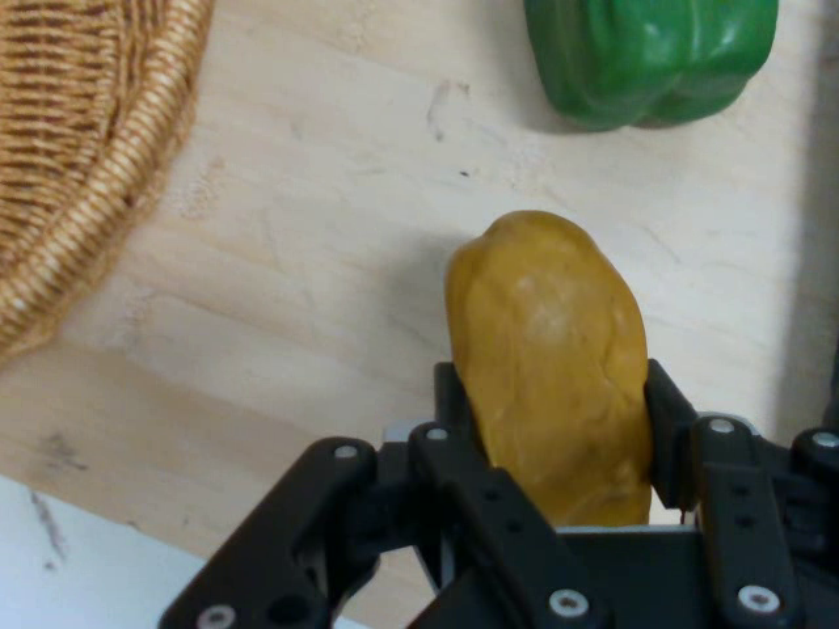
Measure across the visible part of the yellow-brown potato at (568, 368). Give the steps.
Physical size ≈ 4.2 cm
Endpoints: (460, 378), (647, 361)
Size in the image = √((647 - 460)² + (378 - 361)²) = 188 px
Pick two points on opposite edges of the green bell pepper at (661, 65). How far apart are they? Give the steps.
Physical size ≈ 6.7 cm
Endpoints: (538, 65), (762, 65)
Size in the image = 762 - 538 = 224 px
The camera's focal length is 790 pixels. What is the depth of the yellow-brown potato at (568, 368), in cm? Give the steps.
Depth = focal length · physical size / size in the image = 790 · 4.2 / 188 = 17.6 cm
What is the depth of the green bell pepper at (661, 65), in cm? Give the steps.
Depth = focal length · physical size / size in the image = 790 · 6.7 / 224 = 23.6 cm
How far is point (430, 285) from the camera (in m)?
0.258
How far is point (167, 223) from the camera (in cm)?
26.0
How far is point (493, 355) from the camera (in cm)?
17.2
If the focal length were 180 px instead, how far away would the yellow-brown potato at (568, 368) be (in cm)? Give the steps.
Depth = focal length · physical size / size in the image = 180 · 4.2 / 188 = 4.0 cm
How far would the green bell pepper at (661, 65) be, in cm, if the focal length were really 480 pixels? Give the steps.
Depth = focal length · physical size / size in the image = 480 · 6.7 / 224 = 14.4 cm
